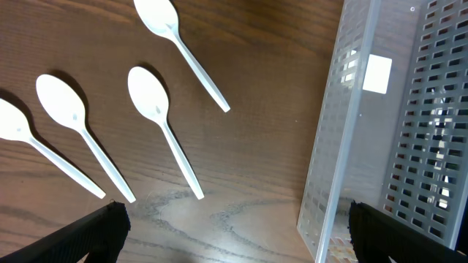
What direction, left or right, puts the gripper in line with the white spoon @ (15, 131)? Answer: left
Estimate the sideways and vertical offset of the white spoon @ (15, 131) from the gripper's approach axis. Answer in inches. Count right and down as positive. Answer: [-9.4, 1.6]
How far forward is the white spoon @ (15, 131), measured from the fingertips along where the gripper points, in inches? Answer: 6.3
